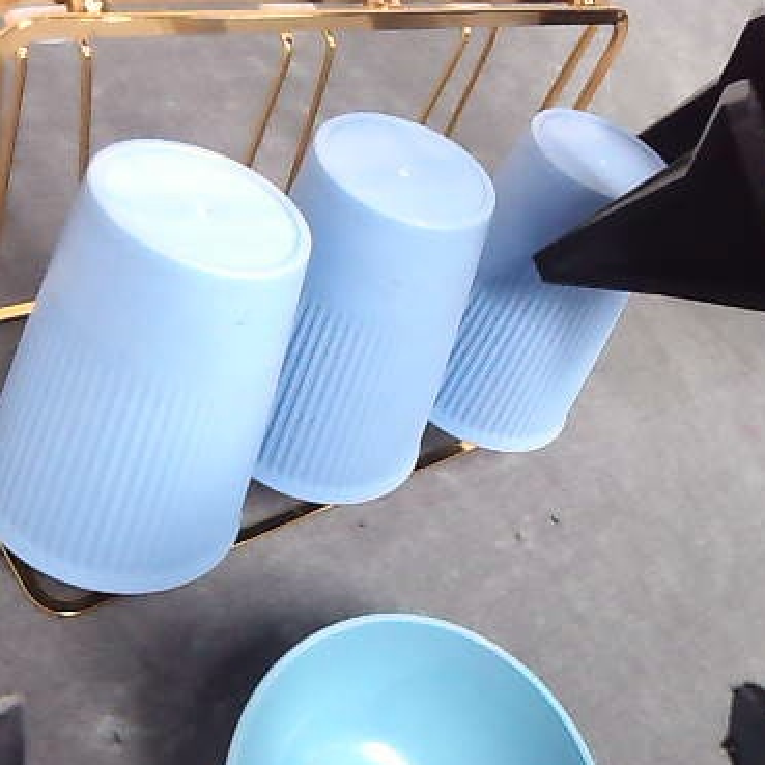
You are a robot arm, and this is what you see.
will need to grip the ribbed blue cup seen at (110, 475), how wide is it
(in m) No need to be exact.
about 0.07 m

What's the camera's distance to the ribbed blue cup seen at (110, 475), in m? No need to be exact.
about 0.25 m

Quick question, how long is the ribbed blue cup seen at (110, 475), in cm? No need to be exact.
about 13 cm

